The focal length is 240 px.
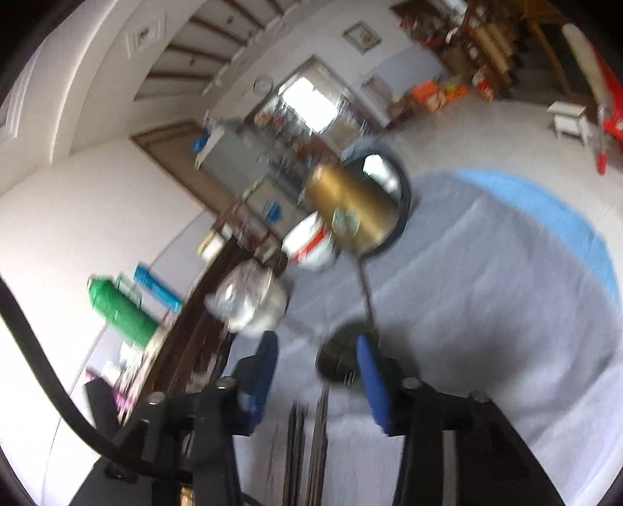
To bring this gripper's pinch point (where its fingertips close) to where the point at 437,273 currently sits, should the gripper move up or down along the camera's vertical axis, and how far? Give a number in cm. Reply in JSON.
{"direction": "up", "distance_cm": 3.8}

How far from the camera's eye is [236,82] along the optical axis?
329.7 cm

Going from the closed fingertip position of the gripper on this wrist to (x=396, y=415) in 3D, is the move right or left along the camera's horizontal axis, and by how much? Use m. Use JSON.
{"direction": "right", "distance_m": 0.027}

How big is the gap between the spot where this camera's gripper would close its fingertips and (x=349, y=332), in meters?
0.137

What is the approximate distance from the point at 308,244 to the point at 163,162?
108.64 inches

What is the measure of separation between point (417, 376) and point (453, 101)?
4270 mm

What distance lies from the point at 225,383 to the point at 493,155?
205.8cm

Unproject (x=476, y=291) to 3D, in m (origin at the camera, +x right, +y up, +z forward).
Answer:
(0.211, -0.022, 0.261)

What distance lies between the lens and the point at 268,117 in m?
3.820

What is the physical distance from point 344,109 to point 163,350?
478.6 cm

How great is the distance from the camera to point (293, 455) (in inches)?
11.26

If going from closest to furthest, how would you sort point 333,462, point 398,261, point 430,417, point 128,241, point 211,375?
point 430,417
point 333,462
point 398,261
point 211,375
point 128,241

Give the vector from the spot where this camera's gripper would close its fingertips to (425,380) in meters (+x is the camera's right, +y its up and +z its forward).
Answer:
(0.128, -0.089, 0.113)

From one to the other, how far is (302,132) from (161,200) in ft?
10.133

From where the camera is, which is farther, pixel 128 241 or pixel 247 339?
pixel 128 241

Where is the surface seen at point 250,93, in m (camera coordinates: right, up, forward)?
(-1.239, 3.448, 3.467)

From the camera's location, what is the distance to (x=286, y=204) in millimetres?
2567

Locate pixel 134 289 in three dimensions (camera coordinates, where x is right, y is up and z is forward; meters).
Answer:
(-0.617, -0.050, 0.649)

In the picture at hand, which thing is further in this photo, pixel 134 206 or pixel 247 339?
pixel 134 206

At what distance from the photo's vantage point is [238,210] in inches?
65.45

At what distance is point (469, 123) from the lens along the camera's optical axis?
1802 millimetres

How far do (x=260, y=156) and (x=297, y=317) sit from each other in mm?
2729

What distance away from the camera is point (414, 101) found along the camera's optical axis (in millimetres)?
3063

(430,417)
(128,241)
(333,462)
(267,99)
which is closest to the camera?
(430,417)

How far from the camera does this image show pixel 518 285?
8.45 inches

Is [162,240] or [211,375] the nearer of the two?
[211,375]

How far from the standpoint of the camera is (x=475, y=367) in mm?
204
